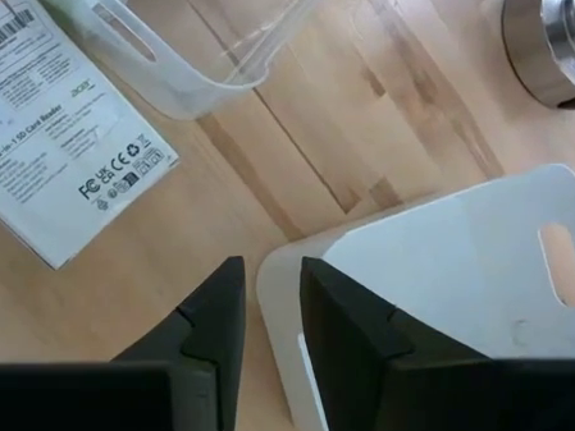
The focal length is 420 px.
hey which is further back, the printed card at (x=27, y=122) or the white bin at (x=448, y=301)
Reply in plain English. Seen from the camera, of the printed card at (x=27, y=122) and the white bin at (x=448, y=301) the further one is the white bin.
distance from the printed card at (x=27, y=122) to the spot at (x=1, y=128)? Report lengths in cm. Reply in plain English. A string stretched from the printed card at (x=27, y=122) to the spot at (x=1, y=128) would measure 1.2 centimetres.
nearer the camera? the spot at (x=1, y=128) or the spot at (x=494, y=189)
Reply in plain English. Of the two, the spot at (x=1, y=128) and the spot at (x=494, y=189), the one nearest the camera is the spot at (x=1, y=128).
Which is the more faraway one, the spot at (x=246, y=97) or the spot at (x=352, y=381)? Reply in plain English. From the camera's viewpoint, the farther of the spot at (x=246, y=97) and the spot at (x=352, y=381) is the spot at (x=246, y=97).
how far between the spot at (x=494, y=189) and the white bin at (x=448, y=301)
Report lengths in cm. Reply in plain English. The spot at (x=494, y=189) and the white bin at (x=448, y=301) sit about 8.2 centimetres from each other.
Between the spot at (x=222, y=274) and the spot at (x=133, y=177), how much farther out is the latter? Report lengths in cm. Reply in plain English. The additional distance from the camera to the spot at (x=133, y=177), beyond the spot at (x=222, y=274), is 11.7 centimetres.
